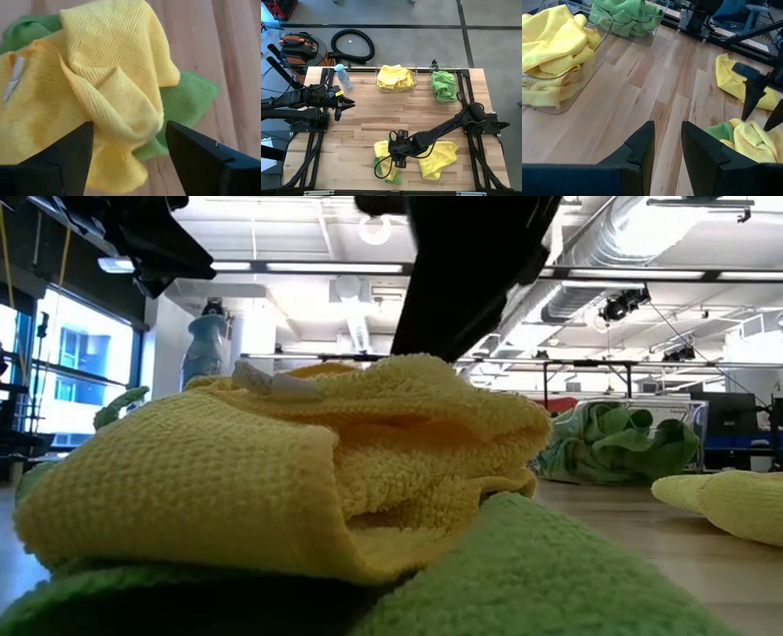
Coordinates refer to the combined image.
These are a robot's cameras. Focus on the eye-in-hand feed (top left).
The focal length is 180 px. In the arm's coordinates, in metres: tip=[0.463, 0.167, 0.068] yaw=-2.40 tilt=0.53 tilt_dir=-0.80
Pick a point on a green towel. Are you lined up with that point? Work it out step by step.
Green towel: at (188, 98)
Going straight down, the gripper lands at: (132, 129)
Offset right in the picture ≈ 0.059 m
Offset up in the picture ≈ 0.029 m
Picture right, in the arm's axes = (cos(yaw), sin(yaw)) = (cos(-2.40), sin(-2.40)) = (-0.737, -0.675)
Picture up, in the arm's axes = (-sin(yaw), cos(yaw)) = (0.675, -0.737)
Move = offset right · picture right + offset up · picture up = 0.059 · (-0.737, -0.675) + 0.029 · (0.675, -0.737) = (-0.024, -0.061) m
Target = tip + move = (0.463, 0.167) + (-0.024, -0.061) = (0.439, 0.106) m
Distance to move = √((-0.024)² + (-0.061)²) = 0.066 m
Lined up (within 0.02 m)? 0.066 ≥ 0.02, so no
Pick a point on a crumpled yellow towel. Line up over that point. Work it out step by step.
Crumpled yellow towel: at (100, 71)
Going straight down, the gripper lands at: (132, 129)
Offset right in the picture ≈ -0.020 m
Offset up in the picture ≈ 0.039 m
Picture right, in the arm's axes = (cos(yaw), sin(yaw)) = (cos(-2.40), sin(-2.40)) = (-0.737, -0.675)
Picture up, in the arm's axes = (-sin(yaw), cos(yaw)) = (0.675, -0.737)
Move = offset right · picture right + offset up · picture up = -0.020 · (-0.737, -0.675) + 0.039 · (0.675, -0.737) = (0.041, -0.015) m
Target = tip + move = (0.463, 0.167) + (0.041, -0.015) = (0.504, 0.152) m
Distance to move = √(0.041² + (-0.015)²) = 0.044 m
Lined up before moving (within 0.02 m)? 0.044 ≥ 0.02, so no
